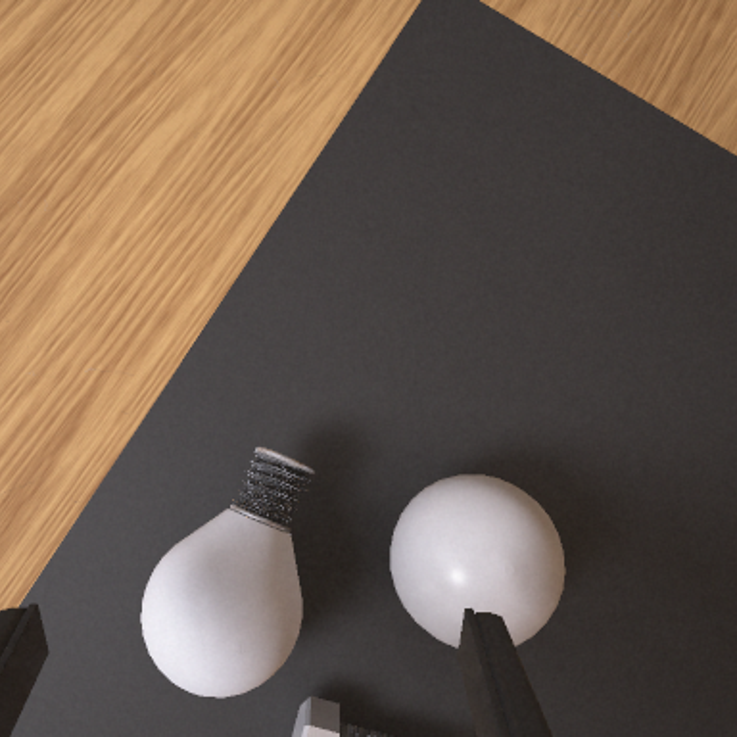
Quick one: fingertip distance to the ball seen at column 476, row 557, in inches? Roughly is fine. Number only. 2
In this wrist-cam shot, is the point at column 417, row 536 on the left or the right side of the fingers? right
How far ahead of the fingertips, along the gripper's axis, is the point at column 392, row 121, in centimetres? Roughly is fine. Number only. 14
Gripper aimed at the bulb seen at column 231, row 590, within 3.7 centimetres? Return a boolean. True
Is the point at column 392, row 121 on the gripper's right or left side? right
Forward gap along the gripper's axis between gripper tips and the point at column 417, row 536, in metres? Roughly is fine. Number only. 0.04
